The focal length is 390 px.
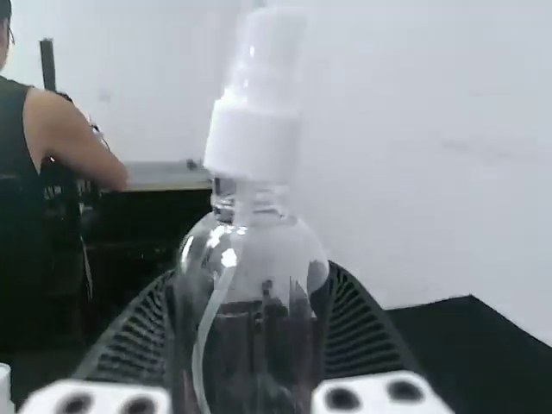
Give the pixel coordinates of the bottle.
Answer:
[245, 303]

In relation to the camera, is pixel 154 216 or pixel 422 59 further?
pixel 154 216

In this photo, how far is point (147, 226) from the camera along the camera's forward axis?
129.1 cm

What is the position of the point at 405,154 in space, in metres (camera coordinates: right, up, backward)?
(0.249, 0.090, -0.722)

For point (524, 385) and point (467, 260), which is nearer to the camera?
point (524, 385)

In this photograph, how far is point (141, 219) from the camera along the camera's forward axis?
4.199ft

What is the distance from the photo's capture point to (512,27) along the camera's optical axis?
51.8 cm

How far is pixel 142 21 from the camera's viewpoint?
1.612 m

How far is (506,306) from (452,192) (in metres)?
0.187

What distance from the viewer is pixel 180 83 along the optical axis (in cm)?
158.9

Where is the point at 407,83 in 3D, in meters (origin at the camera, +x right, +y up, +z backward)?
(0.242, 0.213, -0.696)

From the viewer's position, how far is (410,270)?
0.742 meters

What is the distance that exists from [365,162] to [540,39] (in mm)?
384

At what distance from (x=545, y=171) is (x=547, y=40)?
0.161 metres

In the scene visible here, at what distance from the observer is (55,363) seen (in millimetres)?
424

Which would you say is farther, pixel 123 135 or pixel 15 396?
pixel 123 135

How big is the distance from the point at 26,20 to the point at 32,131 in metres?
1.356

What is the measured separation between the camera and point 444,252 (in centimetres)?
66.4
